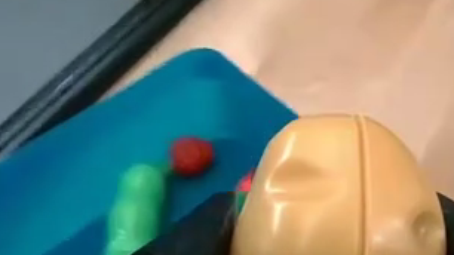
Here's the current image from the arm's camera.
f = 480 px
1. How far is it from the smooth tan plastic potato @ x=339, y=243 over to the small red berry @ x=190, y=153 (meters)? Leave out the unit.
0.23
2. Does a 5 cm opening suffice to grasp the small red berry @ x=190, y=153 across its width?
yes
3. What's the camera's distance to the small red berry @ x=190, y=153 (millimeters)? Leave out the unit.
296
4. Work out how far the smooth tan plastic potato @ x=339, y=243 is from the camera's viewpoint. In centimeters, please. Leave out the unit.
7
